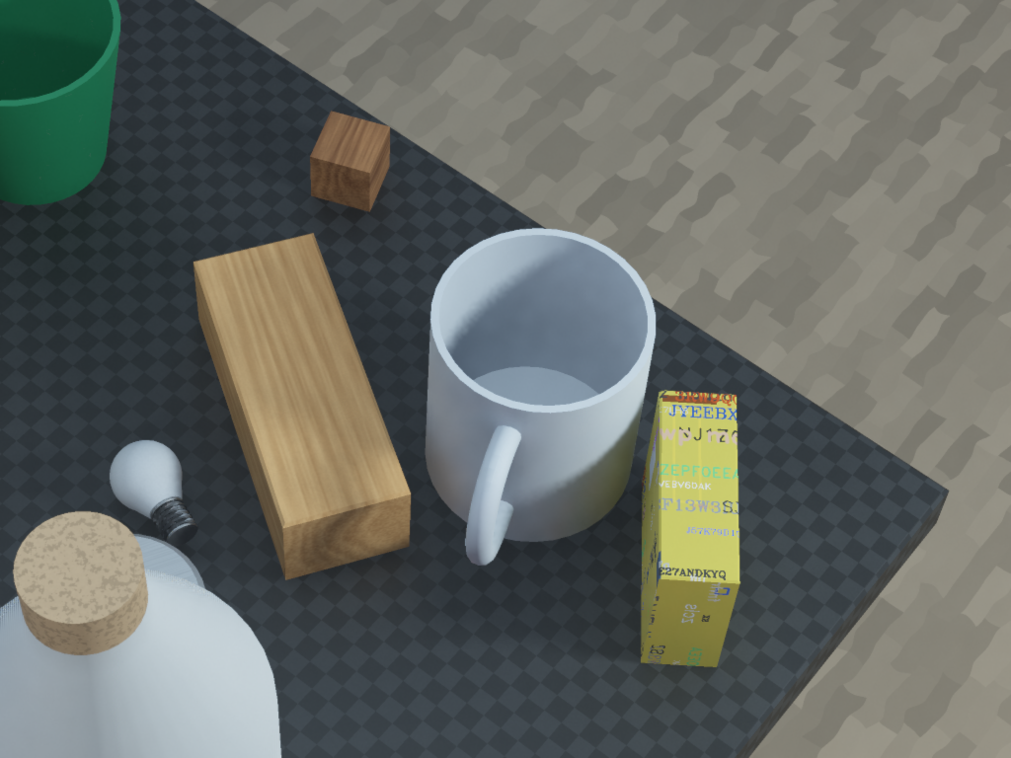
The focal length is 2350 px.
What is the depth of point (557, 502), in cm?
89.4
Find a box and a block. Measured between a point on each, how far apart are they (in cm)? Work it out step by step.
Box: at (689, 529), depth ≈ 84.6 cm
Block: at (302, 407), depth ≈ 89.6 cm
Gap across the image ≈ 15.0 cm
Depth gap = 89.6 - 84.6 = 5.0 cm
Distance = √(gap across the image² + depth gap²) = √(15.0² + 5.0²) = 15.8 cm
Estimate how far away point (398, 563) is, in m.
0.908
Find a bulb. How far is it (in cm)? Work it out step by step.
Position in the image: (153, 489)
Edges: (119, 452), (190, 515)
Size in the image = √((190 - 119)² + (515 - 452)²) = 95 px
True size ≈ 3.7 cm
Depth = focal length × true size / size in the image = 2350 × 3.7 / 95 = 91.5 cm
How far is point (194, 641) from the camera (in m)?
0.585
